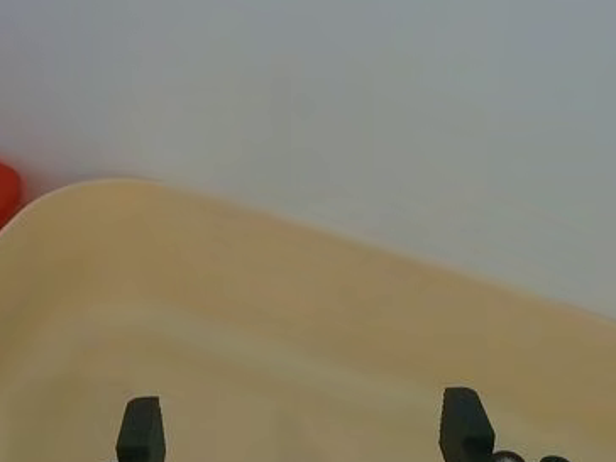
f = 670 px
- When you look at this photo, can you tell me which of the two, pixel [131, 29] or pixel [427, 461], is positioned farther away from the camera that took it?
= pixel [427, 461]
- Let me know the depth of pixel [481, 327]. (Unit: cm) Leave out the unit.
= 30.5
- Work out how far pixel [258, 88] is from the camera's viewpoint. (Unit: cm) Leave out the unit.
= 26.6
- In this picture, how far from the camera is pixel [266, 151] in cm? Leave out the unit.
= 28.1
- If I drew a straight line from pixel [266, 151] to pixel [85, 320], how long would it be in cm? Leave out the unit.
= 11.9
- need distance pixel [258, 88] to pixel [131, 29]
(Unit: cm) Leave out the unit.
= 5.5
